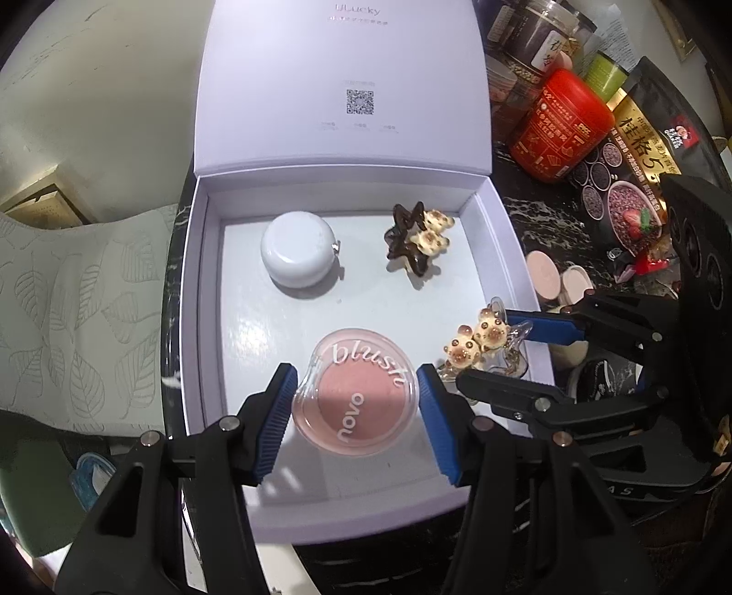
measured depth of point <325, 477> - 160mm
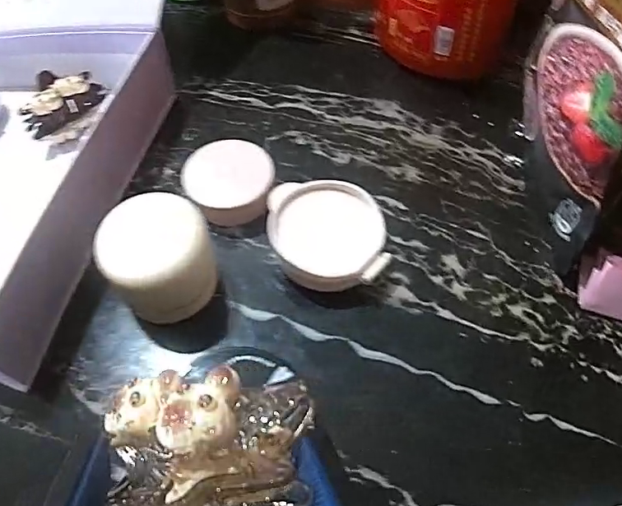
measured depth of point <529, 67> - 291mm
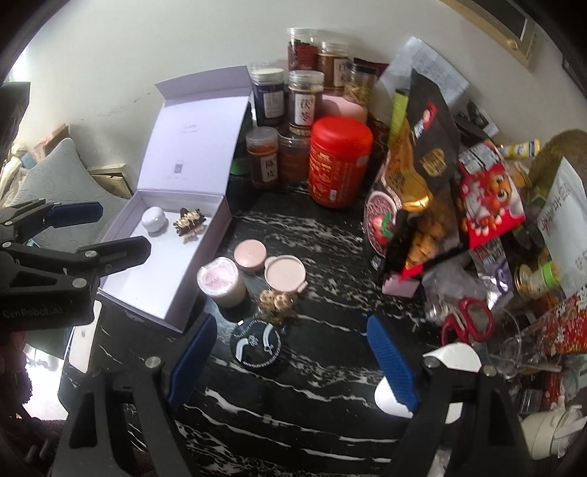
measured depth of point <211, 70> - 297mm
